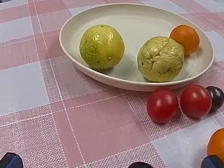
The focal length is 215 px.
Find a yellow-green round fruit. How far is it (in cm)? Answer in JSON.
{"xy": [101, 46], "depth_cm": 20.8}
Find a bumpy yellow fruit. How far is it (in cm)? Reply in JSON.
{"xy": [160, 58], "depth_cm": 19.6}
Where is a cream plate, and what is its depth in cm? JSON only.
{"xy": [134, 14], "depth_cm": 32.8}
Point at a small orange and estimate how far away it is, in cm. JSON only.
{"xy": [184, 39], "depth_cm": 24.7}
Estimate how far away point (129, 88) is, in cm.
20.3
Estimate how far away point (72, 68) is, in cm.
24.5
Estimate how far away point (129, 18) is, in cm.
32.4
